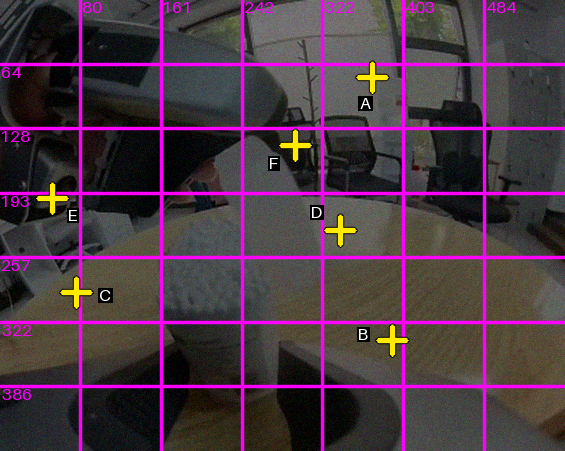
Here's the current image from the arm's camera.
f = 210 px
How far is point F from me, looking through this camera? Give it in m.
2.330
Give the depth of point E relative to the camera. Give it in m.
0.082
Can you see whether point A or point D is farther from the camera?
point A
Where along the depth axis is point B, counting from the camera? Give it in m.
0.129
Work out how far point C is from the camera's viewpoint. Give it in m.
0.154
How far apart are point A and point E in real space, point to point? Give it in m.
3.033
